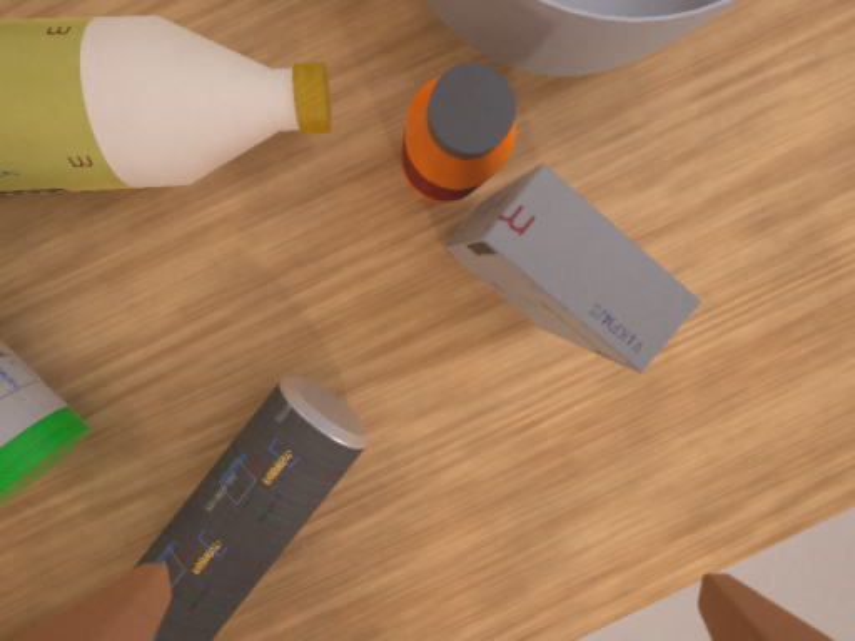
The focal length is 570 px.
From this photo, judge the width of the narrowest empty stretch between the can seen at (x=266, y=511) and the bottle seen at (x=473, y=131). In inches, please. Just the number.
4

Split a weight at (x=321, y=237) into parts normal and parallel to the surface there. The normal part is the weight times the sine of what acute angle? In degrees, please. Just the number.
90

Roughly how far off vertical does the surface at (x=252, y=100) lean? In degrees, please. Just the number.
60

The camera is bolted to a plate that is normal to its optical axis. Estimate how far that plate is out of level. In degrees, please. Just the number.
7

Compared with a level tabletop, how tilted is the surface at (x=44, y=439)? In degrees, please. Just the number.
55

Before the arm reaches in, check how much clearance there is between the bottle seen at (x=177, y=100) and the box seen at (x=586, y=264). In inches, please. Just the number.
3

